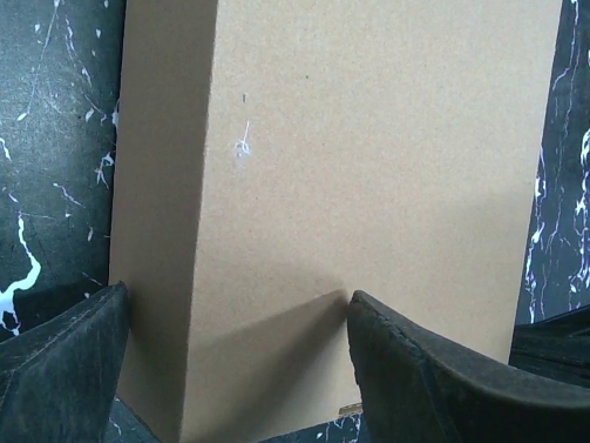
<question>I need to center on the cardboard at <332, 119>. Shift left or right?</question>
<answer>right</answer>
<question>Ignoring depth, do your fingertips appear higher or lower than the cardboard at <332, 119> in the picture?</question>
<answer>lower</answer>
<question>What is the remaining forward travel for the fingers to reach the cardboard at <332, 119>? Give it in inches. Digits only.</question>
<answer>1.4</answer>
